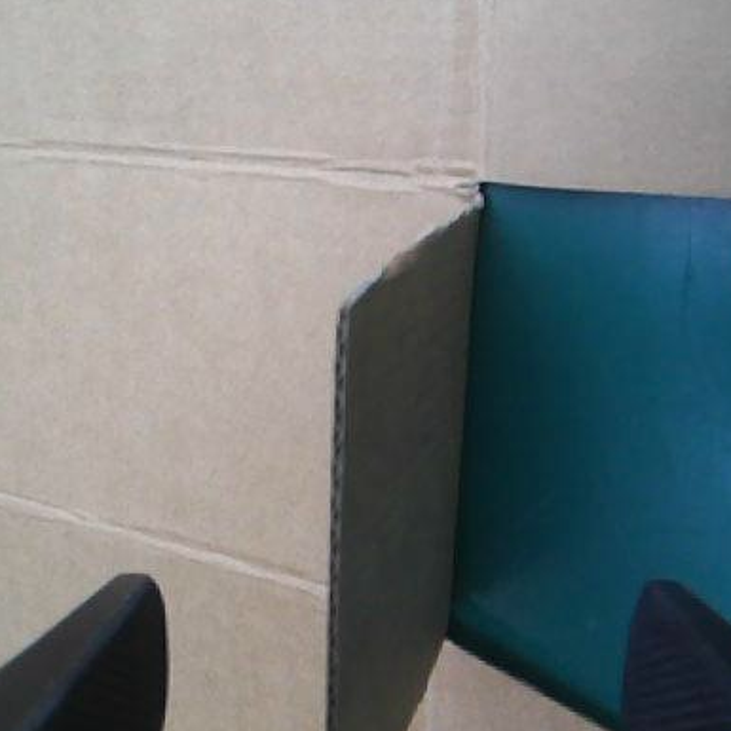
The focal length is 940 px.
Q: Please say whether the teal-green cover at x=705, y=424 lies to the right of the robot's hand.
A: yep
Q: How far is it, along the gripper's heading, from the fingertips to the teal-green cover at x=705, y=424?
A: approximately 6.2 cm
